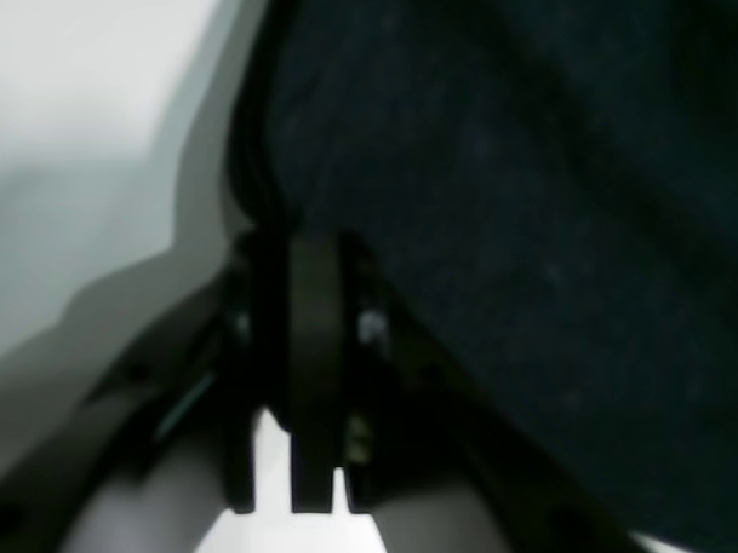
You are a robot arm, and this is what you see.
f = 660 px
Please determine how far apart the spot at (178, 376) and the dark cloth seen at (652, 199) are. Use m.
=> 0.116 m
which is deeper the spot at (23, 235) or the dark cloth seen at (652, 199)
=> the dark cloth seen at (652, 199)
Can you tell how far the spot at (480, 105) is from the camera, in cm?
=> 13.9 cm
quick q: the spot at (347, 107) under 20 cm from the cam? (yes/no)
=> yes
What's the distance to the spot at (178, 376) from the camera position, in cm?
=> 8.2 cm
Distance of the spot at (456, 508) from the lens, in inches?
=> 2.8 in
